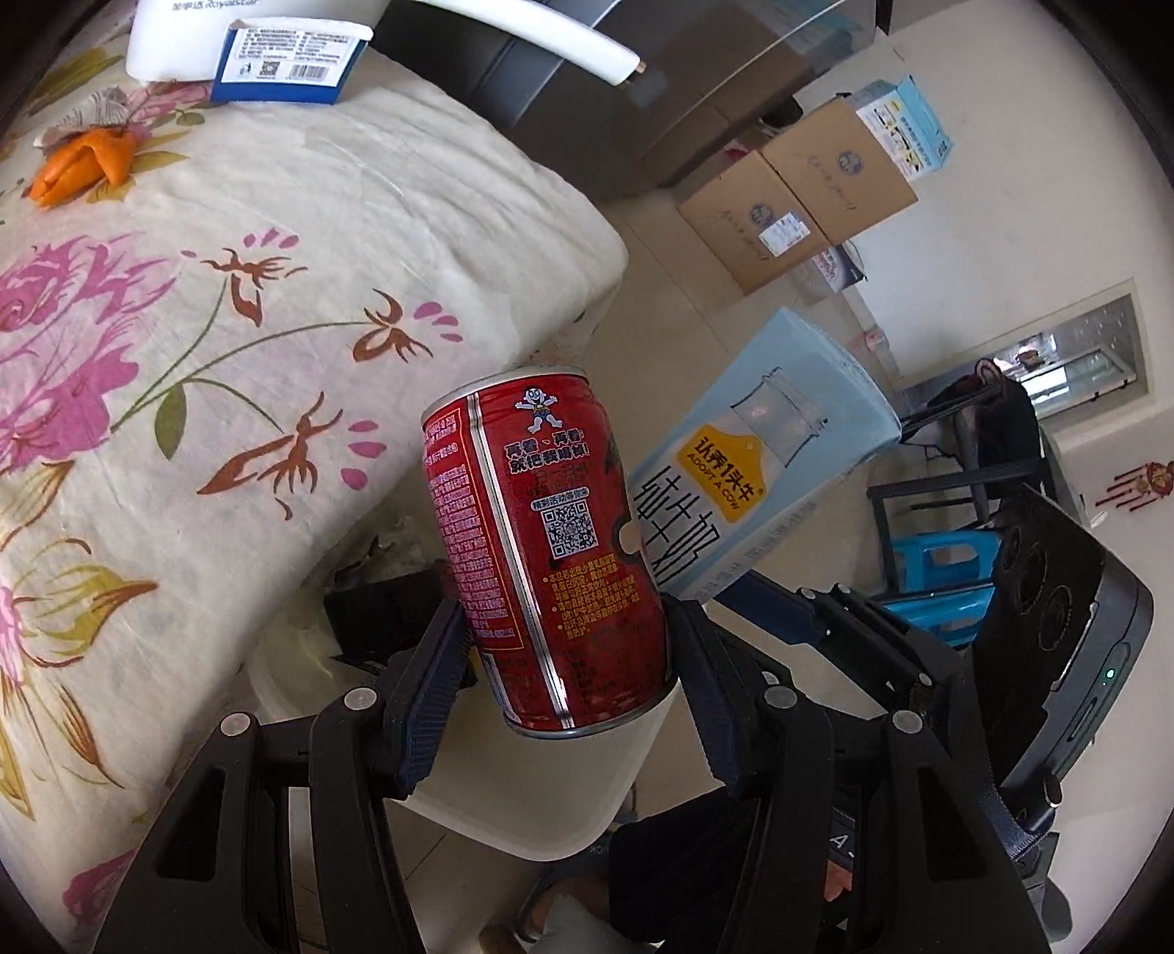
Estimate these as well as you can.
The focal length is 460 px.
Does the red can at [547, 550] fit in 2 centimeters of space side to side? (yes/no)
Answer:
no
Looking at this photo, what's the depth of the white bin at [514, 792]? Report lengths in centimeters.
Answer:
21.4 centimeters
The red can at [547, 550] or the table at [184, 439], which one's closer?
Answer:
the red can
